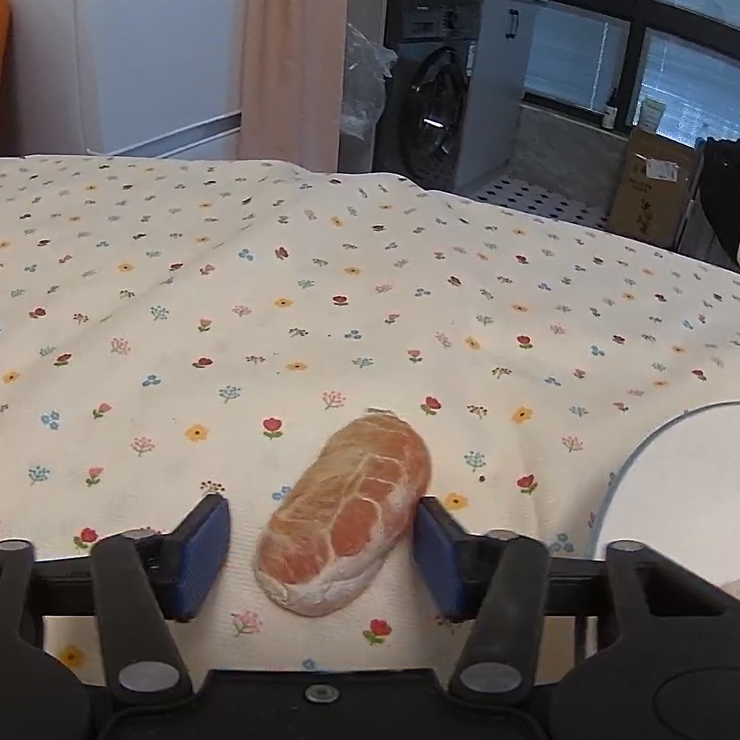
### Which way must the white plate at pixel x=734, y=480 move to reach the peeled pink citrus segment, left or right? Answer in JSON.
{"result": "left"}

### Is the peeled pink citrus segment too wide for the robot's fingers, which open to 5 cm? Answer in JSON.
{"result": false}

